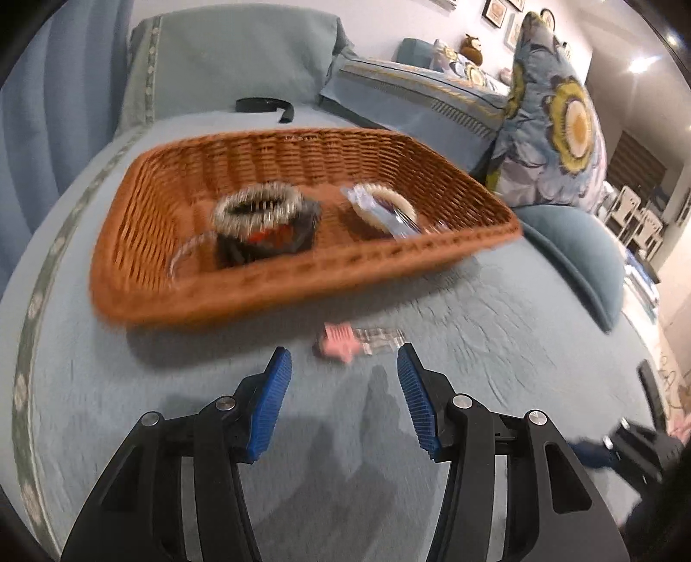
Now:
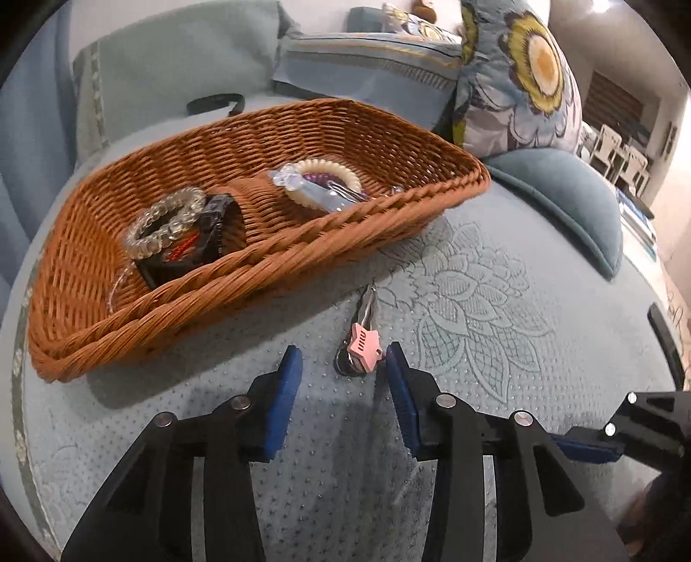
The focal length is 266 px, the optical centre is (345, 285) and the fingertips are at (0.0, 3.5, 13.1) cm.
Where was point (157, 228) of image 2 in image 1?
[246, 212]
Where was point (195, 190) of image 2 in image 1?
[291, 188]
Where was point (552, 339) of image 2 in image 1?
[552, 371]
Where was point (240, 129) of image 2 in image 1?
[311, 141]
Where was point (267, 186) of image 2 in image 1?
[333, 199]
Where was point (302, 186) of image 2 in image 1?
[372, 207]
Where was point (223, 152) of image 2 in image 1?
[292, 159]
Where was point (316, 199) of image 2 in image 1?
[383, 221]
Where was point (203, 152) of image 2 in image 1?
[274, 154]
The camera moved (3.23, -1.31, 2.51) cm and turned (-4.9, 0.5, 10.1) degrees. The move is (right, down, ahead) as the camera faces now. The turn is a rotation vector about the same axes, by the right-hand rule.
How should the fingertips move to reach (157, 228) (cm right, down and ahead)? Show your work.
Same point in image 1: (246, 212)
Lens distortion: too large to triangulate
Estimated depth ≈ 11.9 cm
Right of the camera ≈ -10.5 cm
Down from the camera ≈ -3.2 cm
Offset = (right, down, depth) − fingertips = (-10.5, -3.2, 11.9) − (0.0, 3.5, 13.1) = (-10.5, -6.7, -1.2) cm
If I closed now, would that point be between the fingertips? no
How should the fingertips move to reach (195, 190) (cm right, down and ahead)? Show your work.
Same point in image 1: (291, 188)
Lens distortion: too large to triangulate
Estimated depth ≈ 11.3 cm
Right of the camera ≈ -7.6 cm
Down from the camera ≈ -4.8 cm
Offset = (right, down, depth) − fingertips = (-7.6, -4.8, 11.3) − (0.0, 3.5, 13.1) = (-7.6, -8.3, -1.8) cm
If I closed now, would that point be between the fingertips? no
